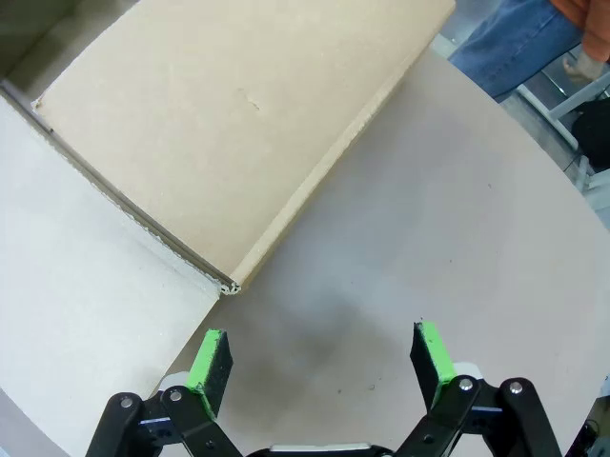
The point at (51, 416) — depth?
Depth: 12.6 centimeters.
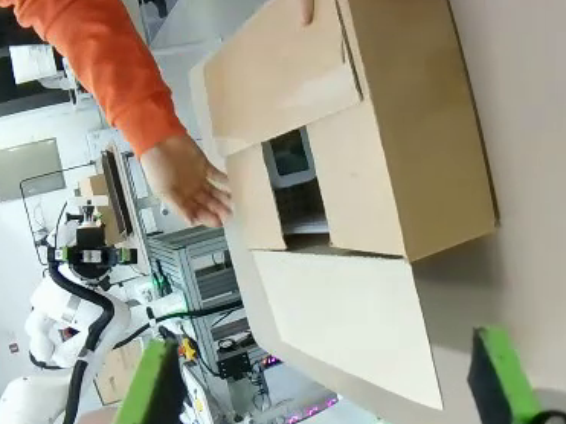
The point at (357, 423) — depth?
Depth: 98.3 centimeters.
